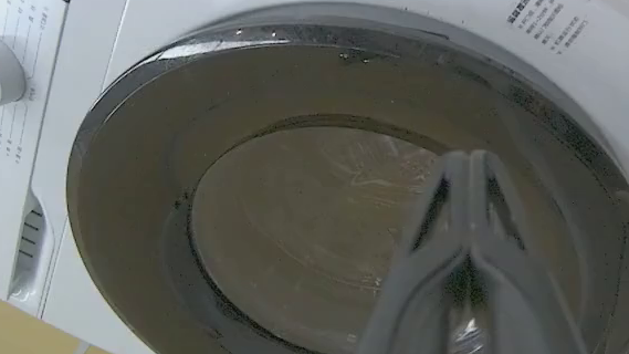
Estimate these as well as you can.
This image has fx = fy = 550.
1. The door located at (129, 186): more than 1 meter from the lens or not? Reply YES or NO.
NO
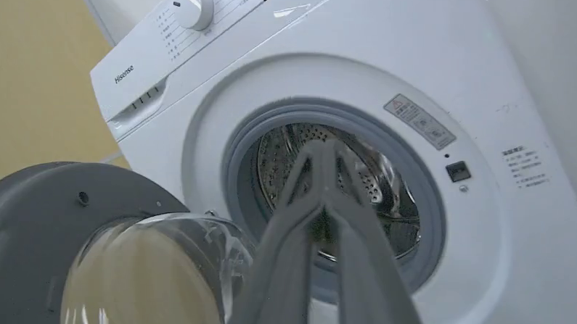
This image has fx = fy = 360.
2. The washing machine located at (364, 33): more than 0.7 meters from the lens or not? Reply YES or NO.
NO
